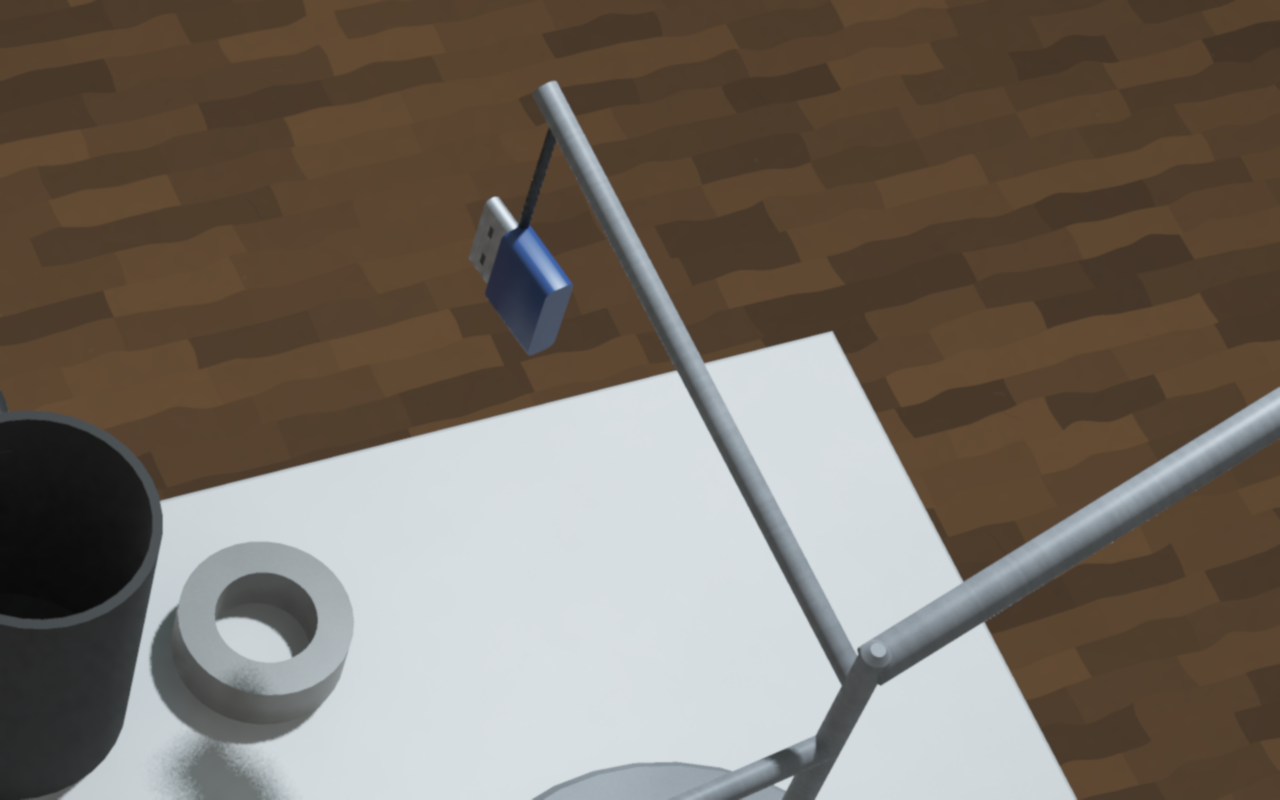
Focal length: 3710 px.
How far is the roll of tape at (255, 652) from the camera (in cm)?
118.2
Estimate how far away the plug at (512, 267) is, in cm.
102.4
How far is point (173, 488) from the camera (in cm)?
219.3
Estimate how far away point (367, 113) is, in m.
2.378
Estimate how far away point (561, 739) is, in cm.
116.4
